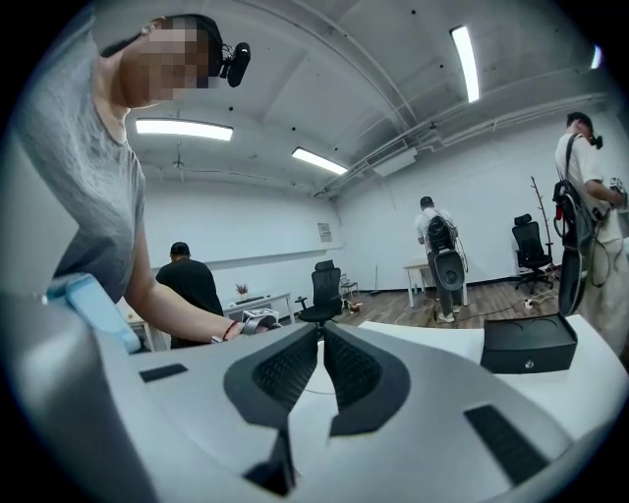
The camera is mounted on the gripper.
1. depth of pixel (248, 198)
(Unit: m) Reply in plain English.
2.94 m.
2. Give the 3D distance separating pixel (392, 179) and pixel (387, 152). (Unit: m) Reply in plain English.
My estimate is 0.93 m.
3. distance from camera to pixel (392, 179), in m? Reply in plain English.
It's about 3.26 m away.
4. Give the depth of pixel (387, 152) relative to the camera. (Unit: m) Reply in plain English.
It's roughly 2.48 m from the lens.
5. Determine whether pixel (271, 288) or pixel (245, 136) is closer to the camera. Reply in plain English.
Pixel (245, 136), by the look of it.
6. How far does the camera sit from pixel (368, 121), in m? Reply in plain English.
I'd say 2.17 m.
